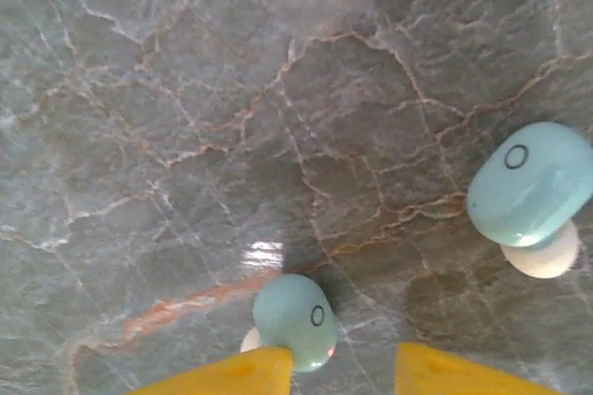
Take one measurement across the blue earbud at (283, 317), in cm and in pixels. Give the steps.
Physical span: about 2.0 cm
Opposite edges: (253, 306), (338, 337)
Span in pixels = sqrt((338 - 253)^2 + (337 - 306)^2) = 90 px
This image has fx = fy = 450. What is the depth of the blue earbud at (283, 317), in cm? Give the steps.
Depth = focal length * physical span / span in pixels = 450 * 2.0 / 90 = 10.0 cm
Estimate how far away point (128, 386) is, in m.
0.128
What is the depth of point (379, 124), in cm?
8.2
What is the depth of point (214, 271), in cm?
10.4
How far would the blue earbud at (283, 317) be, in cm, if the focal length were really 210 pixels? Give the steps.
Depth = focal length * physical span / span in pixels = 210 * 2.0 / 90 = 4.7 cm
